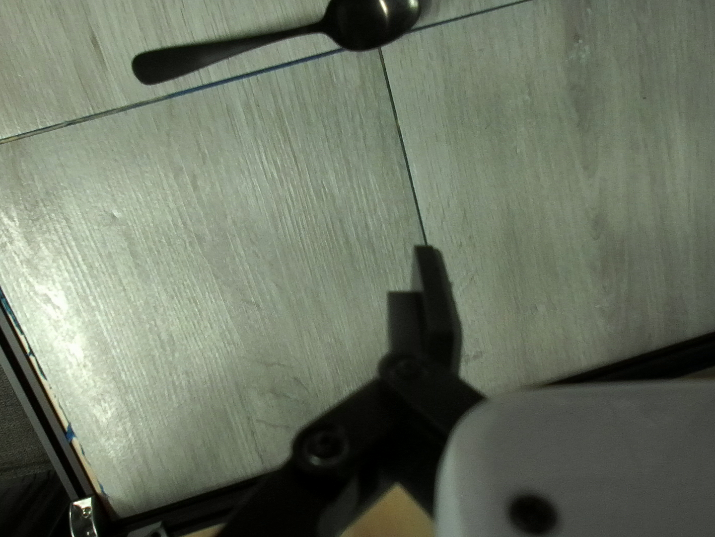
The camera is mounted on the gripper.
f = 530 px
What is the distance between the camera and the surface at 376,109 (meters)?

0.381 meters, roughly.

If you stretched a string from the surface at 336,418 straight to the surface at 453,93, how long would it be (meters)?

Estimated: 0.328 meters.

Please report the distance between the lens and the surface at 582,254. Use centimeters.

Somewhere near 43.0 centimeters.

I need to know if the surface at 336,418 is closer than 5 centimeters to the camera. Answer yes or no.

no

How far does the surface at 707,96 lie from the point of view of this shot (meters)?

It's roughly 0.404 meters from the lens.

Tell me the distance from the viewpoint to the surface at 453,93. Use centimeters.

38.3 centimeters or so.

